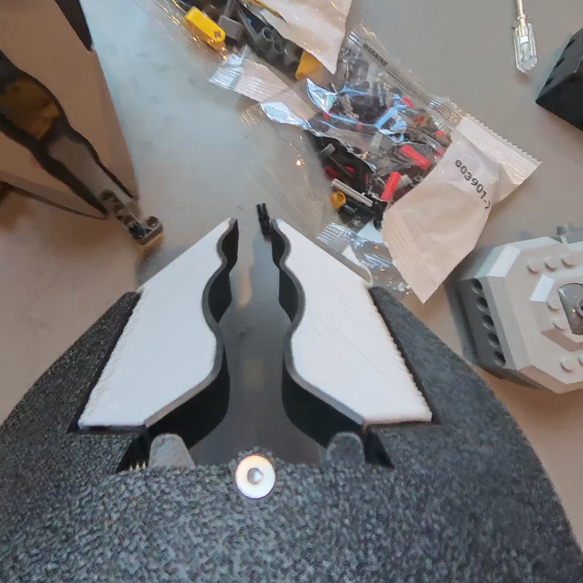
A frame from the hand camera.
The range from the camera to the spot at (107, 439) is 2.4 inches.
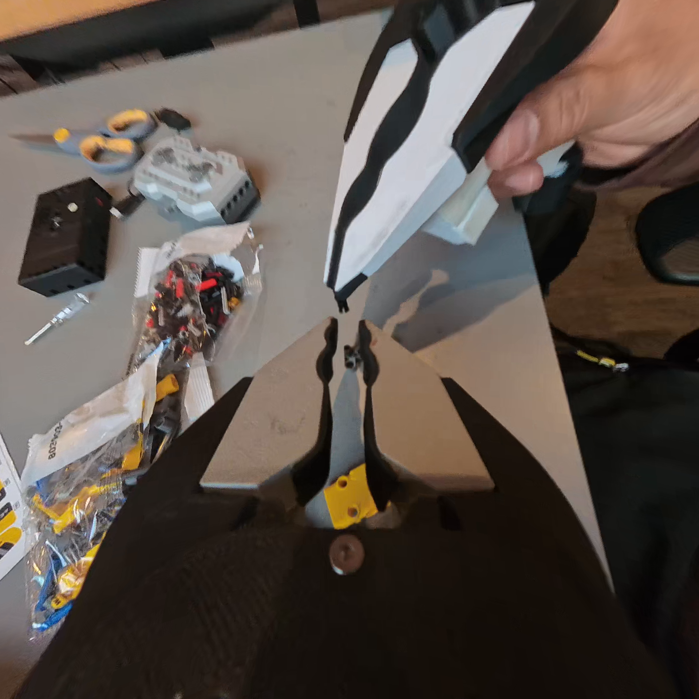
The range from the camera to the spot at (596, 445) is 8.9 inches.
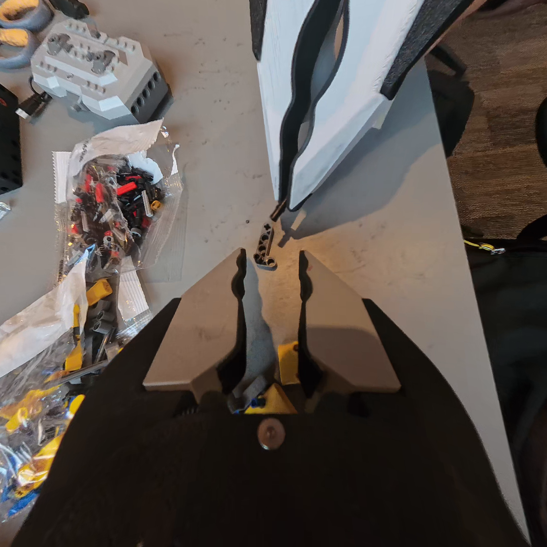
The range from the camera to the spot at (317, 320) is 3.3 inches.
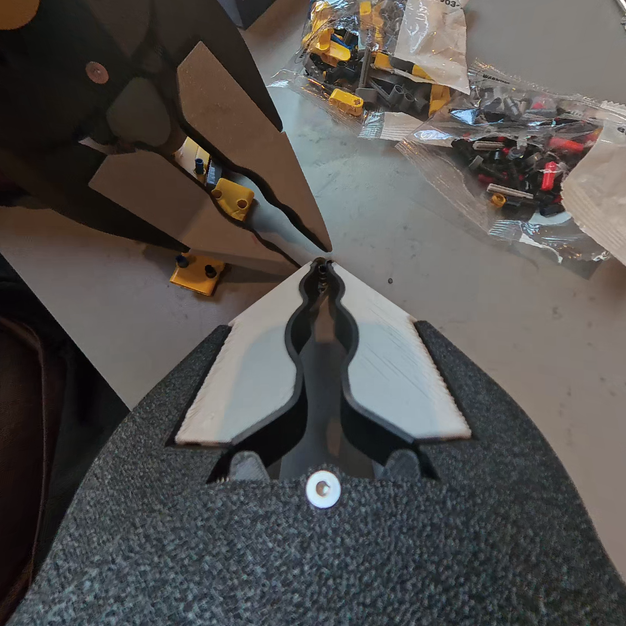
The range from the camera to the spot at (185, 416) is 2.8 inches.
